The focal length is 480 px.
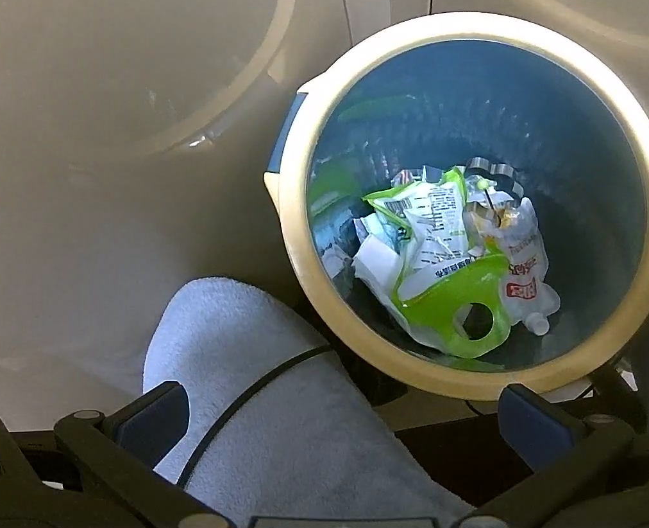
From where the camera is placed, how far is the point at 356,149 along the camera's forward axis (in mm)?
426

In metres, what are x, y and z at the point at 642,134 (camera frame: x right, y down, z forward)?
(0.243, -0.101, 0.297)

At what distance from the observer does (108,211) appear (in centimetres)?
23.8

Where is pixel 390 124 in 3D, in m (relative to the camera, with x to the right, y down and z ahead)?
(0.061, -0.131, 0.432)

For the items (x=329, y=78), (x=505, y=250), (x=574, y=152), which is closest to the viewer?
(x=329, y=78)

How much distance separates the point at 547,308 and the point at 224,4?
366 millimetres

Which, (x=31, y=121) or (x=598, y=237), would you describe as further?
(x=598, y=237)

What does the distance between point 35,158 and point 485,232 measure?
40.3 centimetres

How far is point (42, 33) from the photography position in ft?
0.46

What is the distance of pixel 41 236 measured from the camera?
0.643 feet

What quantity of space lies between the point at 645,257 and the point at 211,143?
0.32 m

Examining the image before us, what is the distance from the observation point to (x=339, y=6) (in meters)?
0.34

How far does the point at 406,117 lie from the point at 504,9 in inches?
5.53

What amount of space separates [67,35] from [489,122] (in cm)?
40.0

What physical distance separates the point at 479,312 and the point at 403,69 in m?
0.23

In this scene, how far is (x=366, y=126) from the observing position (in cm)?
41.0

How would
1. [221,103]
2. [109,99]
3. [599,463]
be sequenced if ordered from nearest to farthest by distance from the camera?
[599,463], [109,99], [221,103]

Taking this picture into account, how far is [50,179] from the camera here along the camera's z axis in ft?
0.61

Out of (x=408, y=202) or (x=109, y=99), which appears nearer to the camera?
(x=109, y=99)

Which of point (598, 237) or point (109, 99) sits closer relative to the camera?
point (109, 99)

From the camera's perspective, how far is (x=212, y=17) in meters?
0.23

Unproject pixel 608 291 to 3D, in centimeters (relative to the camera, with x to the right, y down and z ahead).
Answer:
(23.3, 2.2, 34.3)

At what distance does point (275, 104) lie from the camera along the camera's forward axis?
0.34 meters
